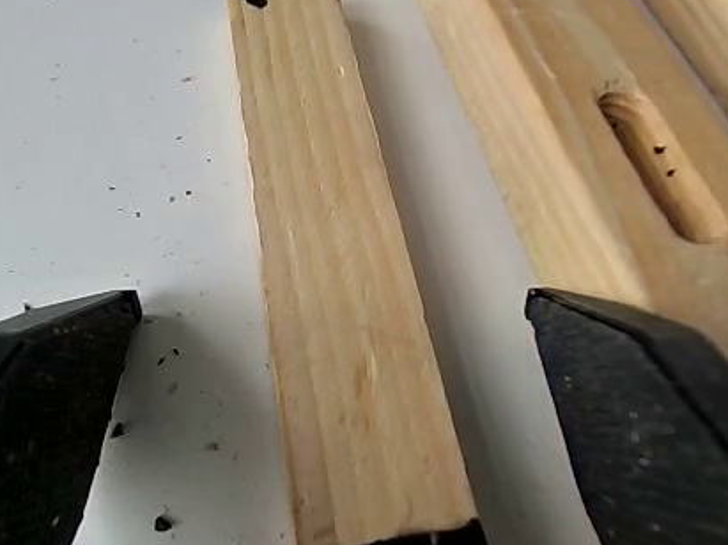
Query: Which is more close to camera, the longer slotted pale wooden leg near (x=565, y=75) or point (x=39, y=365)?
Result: point (x=39, y=365)
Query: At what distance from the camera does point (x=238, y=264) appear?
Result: 3.9 inches
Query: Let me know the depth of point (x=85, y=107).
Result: 4.2 inches
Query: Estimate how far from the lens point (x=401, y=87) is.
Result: 5.0 inches
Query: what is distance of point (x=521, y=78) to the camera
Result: 4.1 inches
